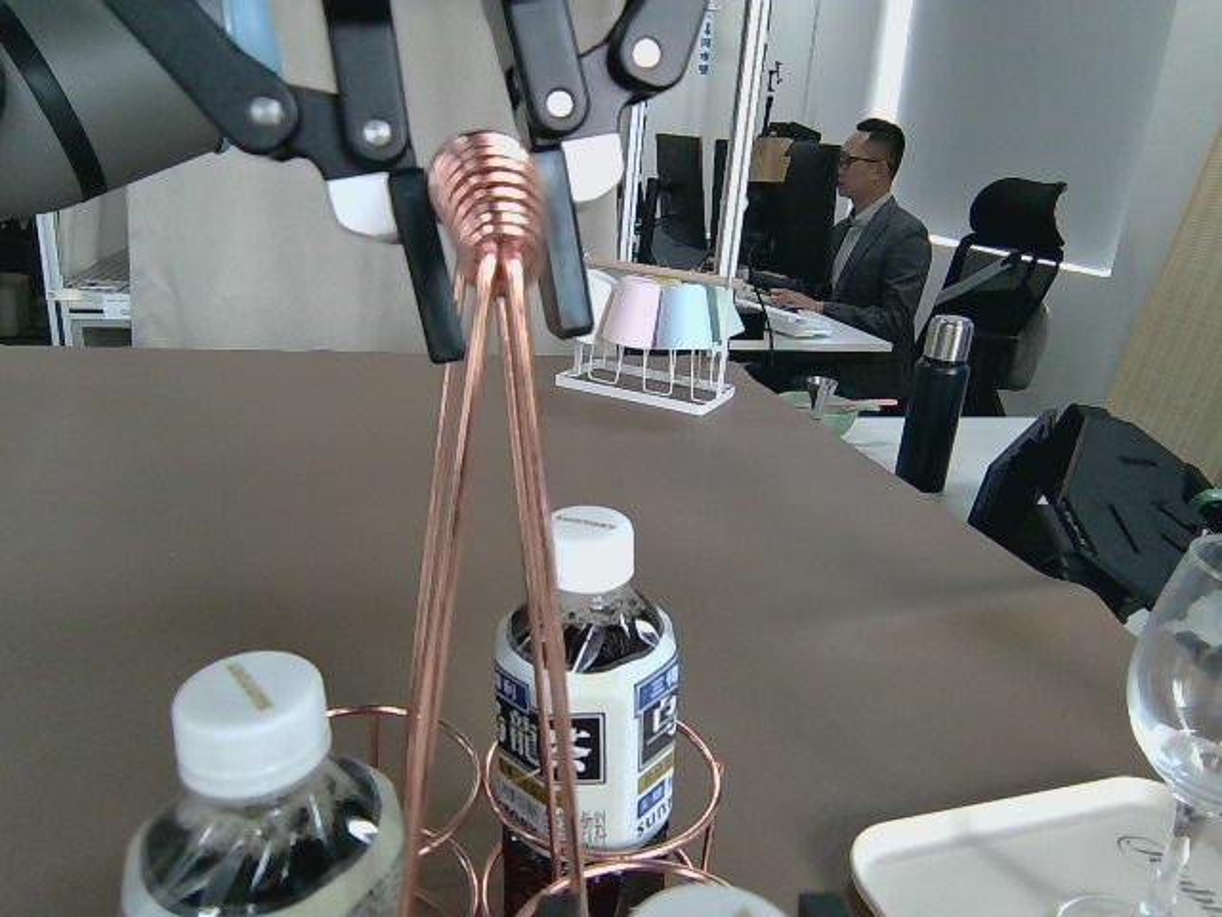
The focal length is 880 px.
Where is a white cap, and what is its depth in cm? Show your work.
Pixel: (252, 730)
Endpoints: (239, 656), (261, 793)
Size in pixels = √((261 - 239)² + (793 - 656)²) = 139 px
Real size ≈ 3.1 cm
Distance from the camera = focal length × real size / size in pixels = 880 × 3.1 / 139 = 19.6 cm
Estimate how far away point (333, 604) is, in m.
0.64
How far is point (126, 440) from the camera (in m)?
0.92
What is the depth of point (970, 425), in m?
1.58
